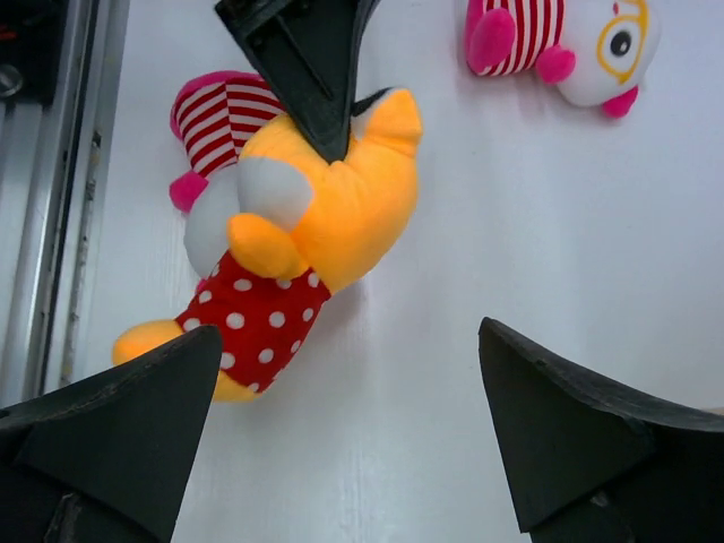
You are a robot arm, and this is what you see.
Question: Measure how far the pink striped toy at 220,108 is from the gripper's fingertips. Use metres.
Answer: That's about 0.264 metres.

